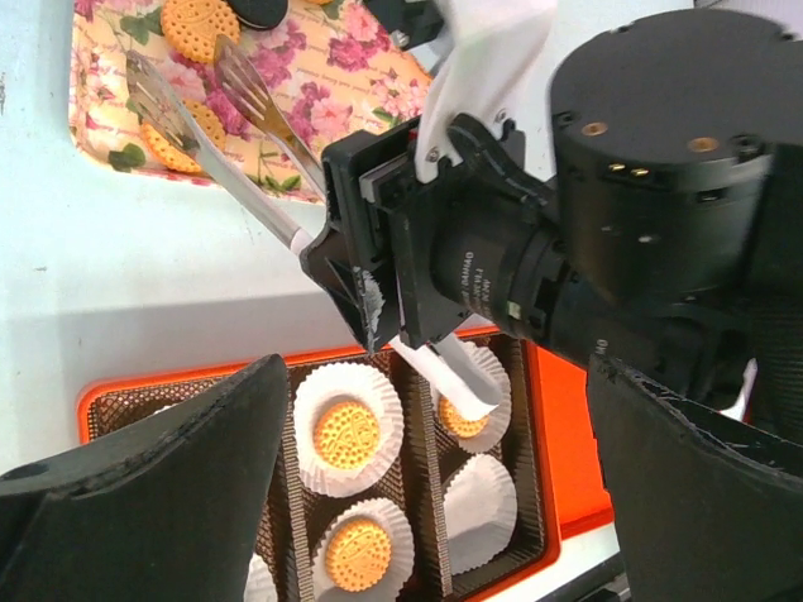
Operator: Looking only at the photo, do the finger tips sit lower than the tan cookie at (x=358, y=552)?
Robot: no
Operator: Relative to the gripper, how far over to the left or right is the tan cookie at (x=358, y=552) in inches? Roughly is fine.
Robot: left by 2
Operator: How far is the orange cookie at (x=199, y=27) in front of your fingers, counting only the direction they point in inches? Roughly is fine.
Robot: 11
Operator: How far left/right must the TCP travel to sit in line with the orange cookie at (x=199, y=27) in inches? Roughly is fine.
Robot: left by 6
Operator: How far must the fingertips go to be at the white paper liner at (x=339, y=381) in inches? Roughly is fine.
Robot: 10
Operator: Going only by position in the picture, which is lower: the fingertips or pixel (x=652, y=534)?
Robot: pixel (x=652, y=534)
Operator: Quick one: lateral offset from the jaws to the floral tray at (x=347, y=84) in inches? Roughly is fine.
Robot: left by 3
